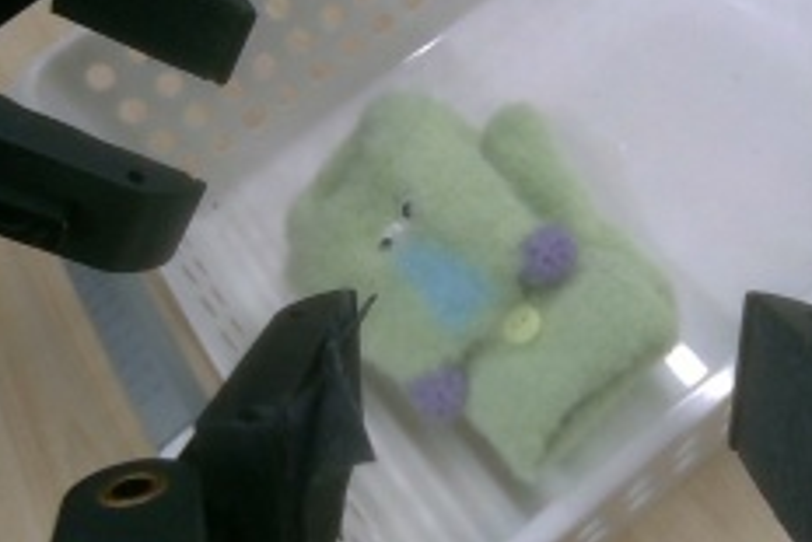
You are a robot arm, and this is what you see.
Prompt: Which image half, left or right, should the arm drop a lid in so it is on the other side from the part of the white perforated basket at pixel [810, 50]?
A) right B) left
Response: B

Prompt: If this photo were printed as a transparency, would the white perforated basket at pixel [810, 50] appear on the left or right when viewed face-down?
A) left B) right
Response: A

